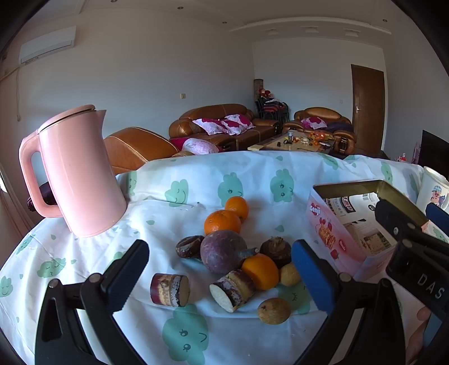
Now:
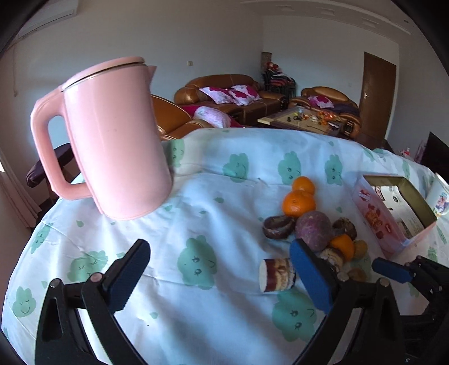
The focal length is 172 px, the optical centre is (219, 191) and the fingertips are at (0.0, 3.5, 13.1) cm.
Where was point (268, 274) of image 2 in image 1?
[151, 285]
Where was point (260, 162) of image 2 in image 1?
[200, 186]
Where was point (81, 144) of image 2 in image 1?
[52, 175]
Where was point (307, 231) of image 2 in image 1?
[204, 250]
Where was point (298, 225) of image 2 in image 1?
[201, 244]
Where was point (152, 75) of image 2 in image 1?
[102, 118]
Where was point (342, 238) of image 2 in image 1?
[256, 259]
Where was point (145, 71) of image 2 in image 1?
[94, 116]
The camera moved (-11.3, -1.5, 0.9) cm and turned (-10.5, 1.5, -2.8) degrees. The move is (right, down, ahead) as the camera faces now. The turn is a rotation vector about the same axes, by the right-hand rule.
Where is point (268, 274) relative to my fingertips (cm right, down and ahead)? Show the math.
Same point in image 1: (151, 285)
Lens distortion: too large to triangulate
Depth by eye ≈ 13.6 cm
Right of the camera ≈ 4.3 cm
Down from the camera ≈ 7.3 cm
Offset = (right, down, depth) − fingertips = (4.3, 7.3, 13.6) − (0.0, 3.5, 13.1) = (4.3, 3.8, 0.5) cm
Between the fingers? no
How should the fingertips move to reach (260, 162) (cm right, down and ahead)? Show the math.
Same point in image 1: (200, 186)
Lens distortion: small
Without the rotation = (200, 186) rotated by (10.5, -1.5, 2.8) degrees = (196, 153)
Shift in x = 196 − 260 = -64 px
Pixels from centre = 196 − 219 = -23 px
Depth = (focal length × move right − pixels from centre × move ahead) ÷ shift = (172 × (-11.3) − (-23) × 0.9) ÷ (-64) = (-1943.6 − (-20.7)) ÷ (-64) = -1922.9 ÷ (-64) = 30.0 cm
Right of the camera ≈ 7.4 cm
Down from the camera ≈ -5.4 cm
Offset = (right, down, depth) − fingertips = (7.4, -5.4, 30.0) − (0.0, 3.5, 13.1) = (7.4, -8.9, 16.9) cm
Between the fingers? no
